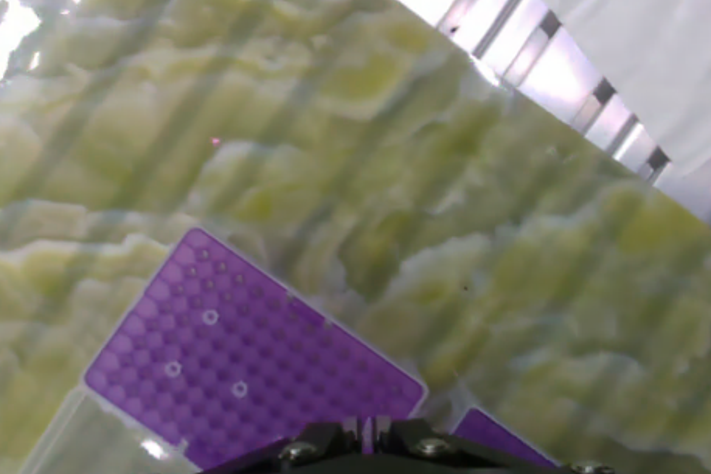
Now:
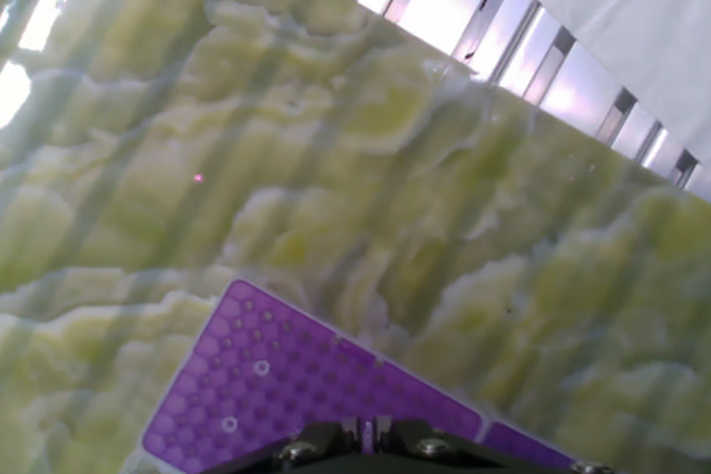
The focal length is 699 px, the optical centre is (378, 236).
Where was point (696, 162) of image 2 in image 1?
[668, 160]
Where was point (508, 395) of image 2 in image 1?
[455, 370]
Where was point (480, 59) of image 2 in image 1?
[464, 34]
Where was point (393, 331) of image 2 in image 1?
[349, 296]
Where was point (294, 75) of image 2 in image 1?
[275, 30]
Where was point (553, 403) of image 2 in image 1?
[499, 382]
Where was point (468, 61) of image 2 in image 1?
[452, 35]
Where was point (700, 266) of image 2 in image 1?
[659, 263]
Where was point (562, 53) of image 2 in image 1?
[547, 37]
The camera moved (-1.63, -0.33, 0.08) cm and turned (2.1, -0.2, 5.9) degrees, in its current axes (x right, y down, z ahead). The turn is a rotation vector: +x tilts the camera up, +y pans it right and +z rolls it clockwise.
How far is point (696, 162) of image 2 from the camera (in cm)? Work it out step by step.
In image 1: (668, 160)
Lens distortion: small
Without the rotation = (668, 160) rotated by (-2.1, 0.2, -5.9) degrees = (662, 156)
Parallax in x = 662 − 696 = -34 px
Pixels from centre = 662 − 378 = 284 px
Depth = (focal length × move right − pixels from centre × move ahead) ÷ parallax = (699 × (-1.63) − 284 × 0.08) ÷ (-34) = (-1139.37 − 22.72) ÷ (-34) = -1162.09 ÷ (-34) = 34.2 cm
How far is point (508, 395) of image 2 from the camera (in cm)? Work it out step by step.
In image 1: (455, 370)
Lens distortion: small
Without the rotation = (455, 370) rotated by (-2.1, 0.2, -5.9) degrees = (473, 388)
Parallax in x = 473 − 508 = -35 px
Pixels from centre = 473 − 378 = 95 px
Depth = (focal length × move right − pixels from centre × move ahead) ÷ parallax = (699 × (-1.63) − 95 × 0.08) ÷ (-35) = (-1139.37 − 7.6) ÷ (-35) = -1146.97 ÷ (-35) = 32.8 cm
